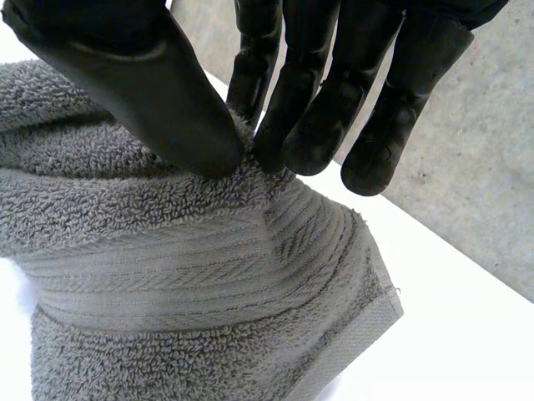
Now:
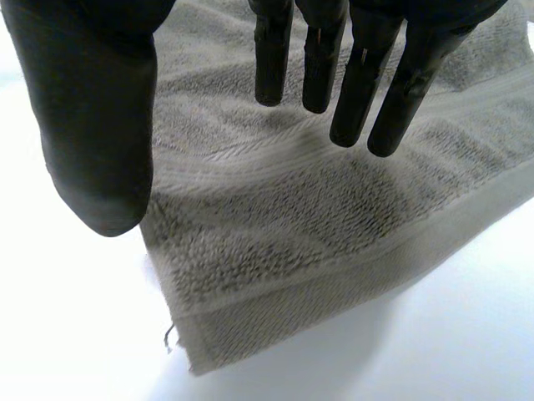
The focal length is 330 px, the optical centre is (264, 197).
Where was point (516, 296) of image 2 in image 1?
out of view
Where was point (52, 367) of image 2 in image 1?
out of view
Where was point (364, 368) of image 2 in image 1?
out of view
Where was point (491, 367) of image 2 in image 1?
out of view
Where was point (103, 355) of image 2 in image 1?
out of view
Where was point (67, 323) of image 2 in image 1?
out of view
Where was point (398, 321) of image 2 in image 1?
out of view
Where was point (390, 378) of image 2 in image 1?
out of view
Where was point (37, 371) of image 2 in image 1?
out of view
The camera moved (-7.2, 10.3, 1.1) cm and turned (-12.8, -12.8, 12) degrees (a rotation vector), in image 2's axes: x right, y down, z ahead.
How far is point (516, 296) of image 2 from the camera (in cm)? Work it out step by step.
Match in image 1: out of view, so can't triangulate
Depth ≈ 16.5 cm
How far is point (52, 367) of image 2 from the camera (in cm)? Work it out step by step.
Match in image 1: out of view, so can't triangulate
Depth ≈ 13.4 cm
